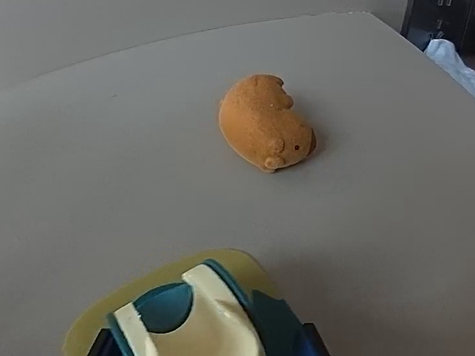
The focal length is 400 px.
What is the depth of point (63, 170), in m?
0.19
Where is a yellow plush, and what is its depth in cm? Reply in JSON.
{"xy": [258, 124], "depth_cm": 16.2}
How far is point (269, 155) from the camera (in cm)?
16.4
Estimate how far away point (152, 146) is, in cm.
19.2
